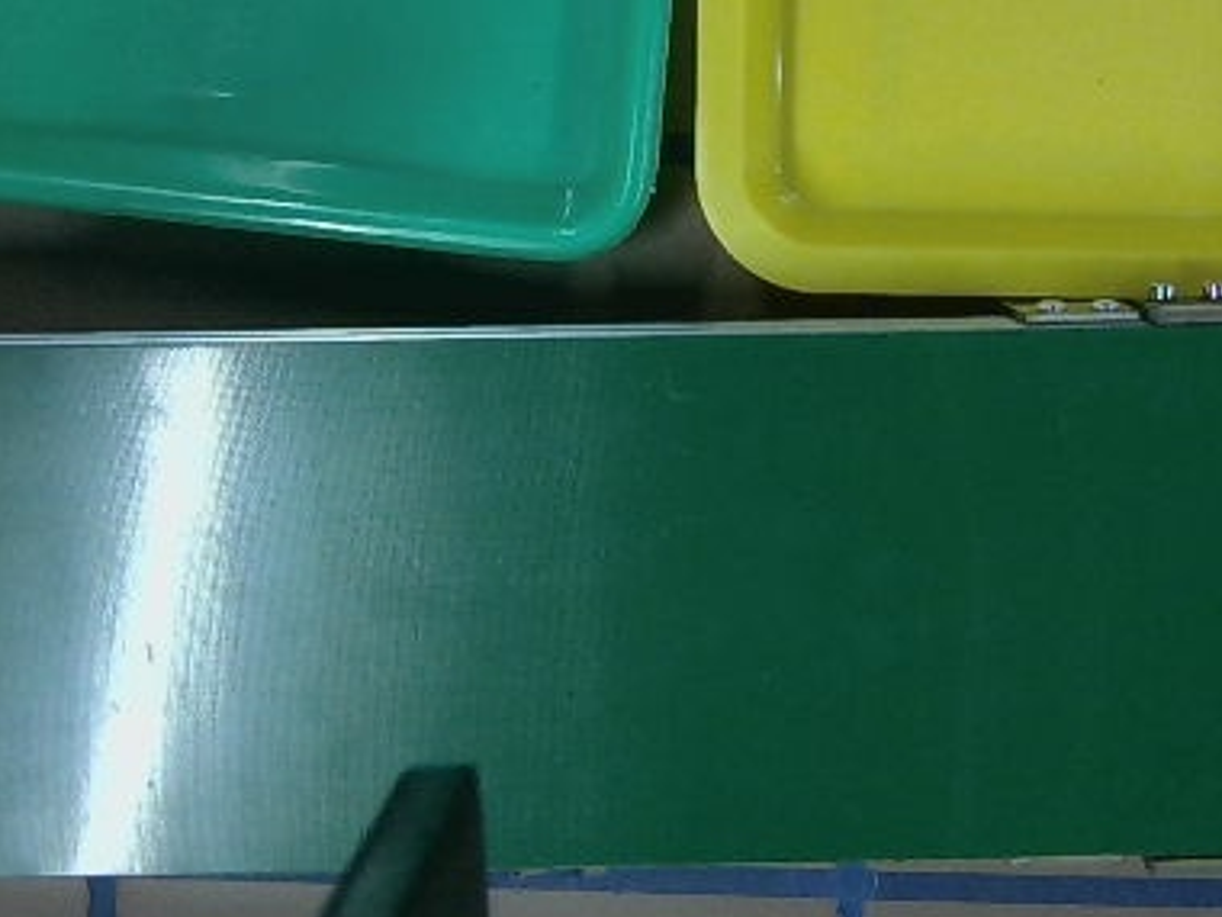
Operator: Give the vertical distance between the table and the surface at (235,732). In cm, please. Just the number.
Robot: 7.0
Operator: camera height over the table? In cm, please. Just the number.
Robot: 47.0
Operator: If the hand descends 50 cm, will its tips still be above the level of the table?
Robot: no
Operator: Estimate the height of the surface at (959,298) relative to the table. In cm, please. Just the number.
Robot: 1.9
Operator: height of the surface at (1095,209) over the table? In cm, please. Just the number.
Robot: 0.0
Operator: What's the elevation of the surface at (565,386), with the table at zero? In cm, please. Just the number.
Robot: 7.0
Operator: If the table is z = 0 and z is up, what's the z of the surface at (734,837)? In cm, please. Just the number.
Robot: 7.2
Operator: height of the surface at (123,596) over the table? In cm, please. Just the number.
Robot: 7.0
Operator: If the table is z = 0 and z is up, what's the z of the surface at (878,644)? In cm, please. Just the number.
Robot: 7.1
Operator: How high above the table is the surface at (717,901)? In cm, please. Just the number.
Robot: 0.0
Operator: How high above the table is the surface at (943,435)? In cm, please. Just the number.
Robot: 7.0
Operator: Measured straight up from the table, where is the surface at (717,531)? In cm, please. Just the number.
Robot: 7.0
